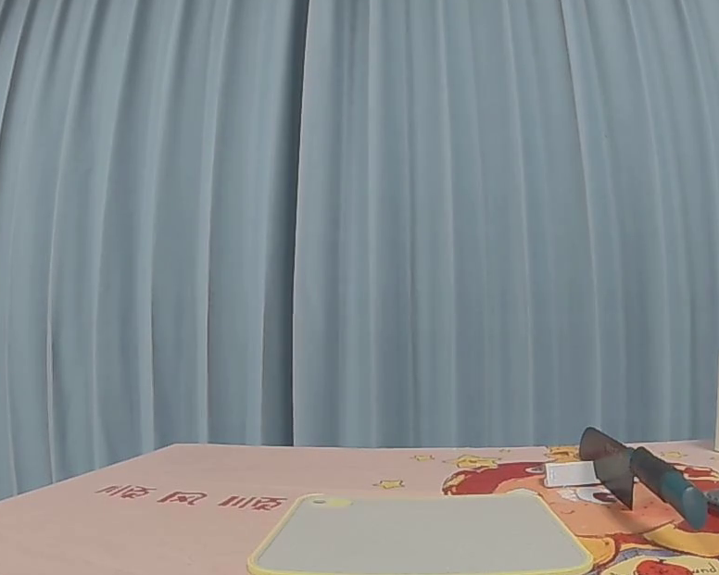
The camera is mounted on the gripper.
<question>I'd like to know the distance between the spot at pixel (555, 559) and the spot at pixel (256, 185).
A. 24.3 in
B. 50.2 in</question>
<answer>B</answer>
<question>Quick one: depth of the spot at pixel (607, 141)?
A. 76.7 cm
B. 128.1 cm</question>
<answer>B</answer>
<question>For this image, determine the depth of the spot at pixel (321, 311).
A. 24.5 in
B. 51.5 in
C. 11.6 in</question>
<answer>B</answer>
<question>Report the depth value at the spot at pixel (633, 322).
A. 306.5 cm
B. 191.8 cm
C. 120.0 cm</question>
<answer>C</answer>
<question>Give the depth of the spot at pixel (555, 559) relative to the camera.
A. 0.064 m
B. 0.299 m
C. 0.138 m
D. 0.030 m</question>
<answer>B</answer>
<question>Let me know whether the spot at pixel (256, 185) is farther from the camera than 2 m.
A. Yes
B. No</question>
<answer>B</answer>
